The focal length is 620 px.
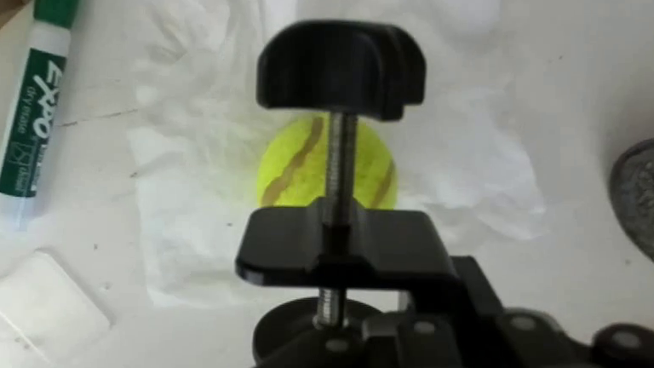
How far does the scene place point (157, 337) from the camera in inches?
12.21

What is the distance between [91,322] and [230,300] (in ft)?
0.222

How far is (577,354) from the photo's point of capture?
0.388 feet

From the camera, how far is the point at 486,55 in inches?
12.14

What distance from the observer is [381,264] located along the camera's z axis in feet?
0.469

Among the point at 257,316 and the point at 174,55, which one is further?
the point at 257,316

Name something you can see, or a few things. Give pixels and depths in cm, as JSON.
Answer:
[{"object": "tennis ball", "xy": [282, 164], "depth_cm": 25.9}, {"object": "paper towel", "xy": [189, 235], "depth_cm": 30.0}]

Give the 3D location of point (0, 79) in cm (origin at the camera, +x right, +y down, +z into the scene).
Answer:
(-14.3, -4.6, 27.8)

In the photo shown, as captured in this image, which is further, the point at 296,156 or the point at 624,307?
the point at 624,307

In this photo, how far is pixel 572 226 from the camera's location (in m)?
0.337

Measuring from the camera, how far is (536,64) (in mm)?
316

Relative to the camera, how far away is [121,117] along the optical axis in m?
0.288

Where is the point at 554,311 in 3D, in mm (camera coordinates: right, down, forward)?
(127, 71, 345)

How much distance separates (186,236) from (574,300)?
21.5 cm

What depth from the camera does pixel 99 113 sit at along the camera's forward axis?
0.940ft

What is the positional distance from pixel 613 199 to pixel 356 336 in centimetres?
26.1

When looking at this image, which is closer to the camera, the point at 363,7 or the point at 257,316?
the point at 363,7

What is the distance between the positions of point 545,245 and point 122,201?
22.0 centimetres
